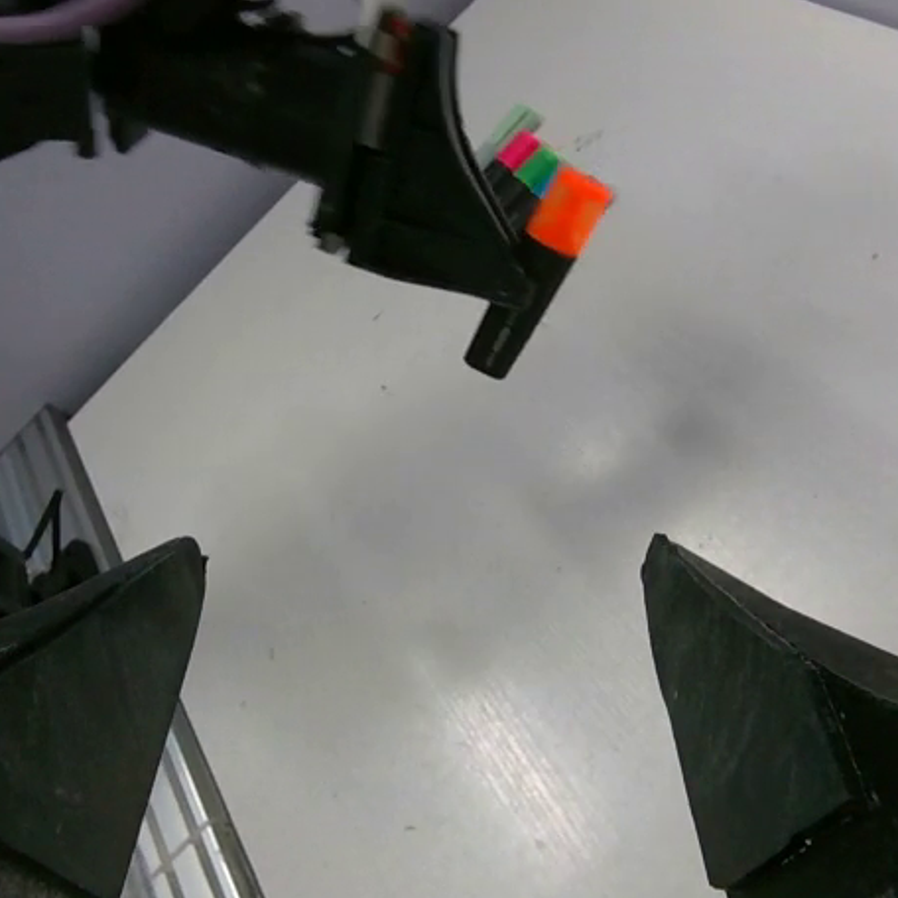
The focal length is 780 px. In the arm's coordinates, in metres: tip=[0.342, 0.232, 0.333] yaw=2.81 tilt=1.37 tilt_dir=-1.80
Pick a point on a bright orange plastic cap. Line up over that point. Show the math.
Bright orange plastic cap: at (577, 199)
Where the gripper would land: (719, 746)
Offset right in the image ~ 0.005 m, ignoring height (the point only appears left of the landing spot because of the viewpoint)
Offset up in the image ~ 0.210 m
Image right, in the arm's axes = (cos(yaw), sin(yaw)) = (cos(2.81), sin(2.81)) = (-0.946, 0.326)
Image up, in the arm's axes = (-sin(yaw), cos(yaw)) = (-0.326, -0.946)
Move = offset right * image right + offset up * image up = 0.005 * (-0.946, 0.326) + 0.210 * (-0.326, -0.946) = (-0.073, -0.197) m
Goal = tip + move = (0.342, 0.232) + (-0.073, -0.197) = (0.269, 0.035) m
Length of the move = sqrt((-0.073)**2 + (-0.197)**2) = 0.210 m
Already lined up (within 0.02 m)? 0.210 >= 0.02, so no
